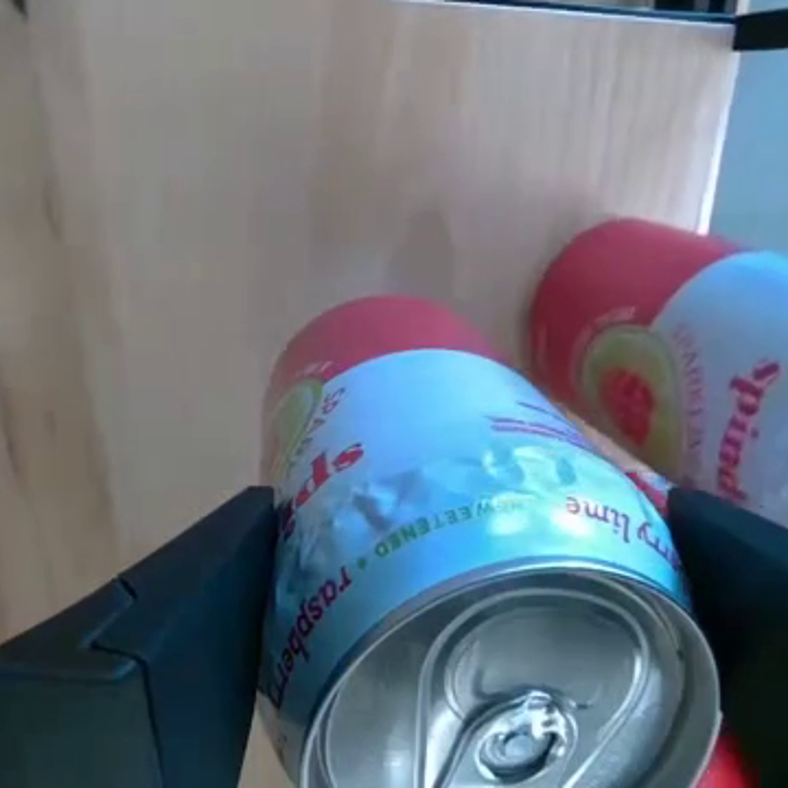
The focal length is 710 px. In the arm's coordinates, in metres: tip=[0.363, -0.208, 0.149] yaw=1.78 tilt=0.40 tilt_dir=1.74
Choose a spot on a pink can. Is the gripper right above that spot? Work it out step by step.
Pink can: pixel (462, 578)
Where the gripper would land: (492, 516)
Gap right in the picture: about -0.017 m
Gap up in the picture: about 0.011 m (measured in the arm's xy plane; from this camera angle, the point appears below the landing spot)
Picture right, in the arm's axes = (cos(yaw), sin(yaw)) = (cos(1.78), sin(1.78)) = (-0.208, 0.978)
Picture up, in the arm's axes = (-sin(yaw), cos(yaw)) = (-0.978, -0.208)
Move = gap right * picture right + gap up * picture up = -0.017 * (-0.208, 0.978) + 0.011 * (-0.978, -0.208) = (-0.007, -0.019) m
Goal = tip + move = (0.363, -0.208) + (-0.007, -0.019) = (0.356, -0.227) m
Length of the move = sqrt((-0.007)^2 + (-0.019)^2) = 0.02025 m
Lined up (within 0.02 m)? 0.02025 >= 0.02, so no
